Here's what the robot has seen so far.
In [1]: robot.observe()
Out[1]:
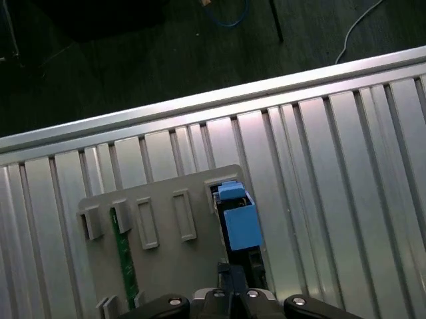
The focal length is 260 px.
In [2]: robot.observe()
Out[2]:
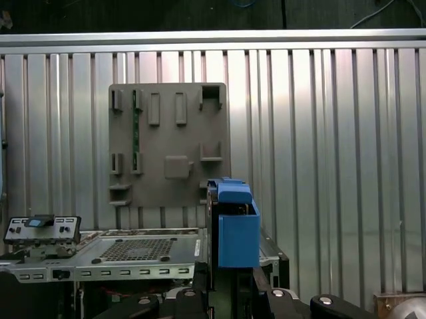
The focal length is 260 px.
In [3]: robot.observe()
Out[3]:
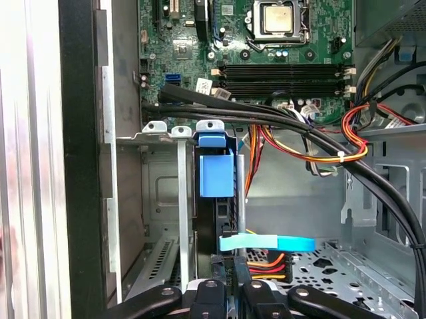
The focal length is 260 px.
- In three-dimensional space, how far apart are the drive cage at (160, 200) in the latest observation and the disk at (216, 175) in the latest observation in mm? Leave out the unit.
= 172
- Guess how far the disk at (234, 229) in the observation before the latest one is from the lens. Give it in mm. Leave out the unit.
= 121
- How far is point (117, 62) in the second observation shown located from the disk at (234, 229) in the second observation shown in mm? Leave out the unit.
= 441
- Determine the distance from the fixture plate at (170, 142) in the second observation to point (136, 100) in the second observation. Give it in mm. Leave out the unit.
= 89
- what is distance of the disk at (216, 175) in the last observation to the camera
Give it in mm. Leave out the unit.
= 163
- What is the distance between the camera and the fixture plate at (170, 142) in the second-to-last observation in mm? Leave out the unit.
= 459
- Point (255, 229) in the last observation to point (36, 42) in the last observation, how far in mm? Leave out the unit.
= 350
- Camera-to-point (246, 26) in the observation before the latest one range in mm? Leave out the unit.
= 1290
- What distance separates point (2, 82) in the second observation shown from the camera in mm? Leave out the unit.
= 459
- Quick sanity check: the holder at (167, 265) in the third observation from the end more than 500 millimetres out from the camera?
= nope
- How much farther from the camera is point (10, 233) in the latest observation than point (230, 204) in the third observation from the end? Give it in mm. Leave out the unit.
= 149
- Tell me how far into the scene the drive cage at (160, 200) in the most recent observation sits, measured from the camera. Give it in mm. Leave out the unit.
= 318
